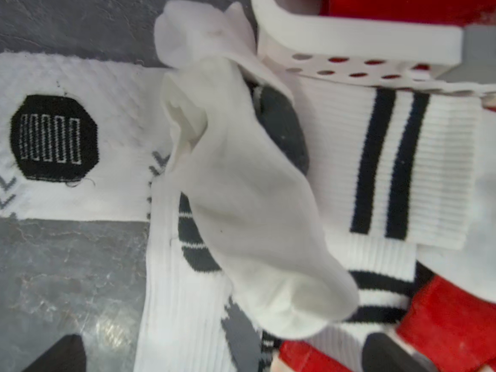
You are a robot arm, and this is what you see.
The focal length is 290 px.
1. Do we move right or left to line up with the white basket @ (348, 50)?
right
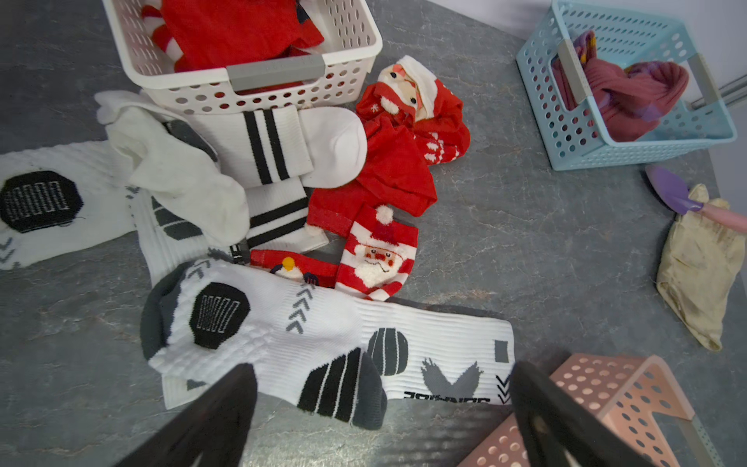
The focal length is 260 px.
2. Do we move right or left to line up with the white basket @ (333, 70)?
left
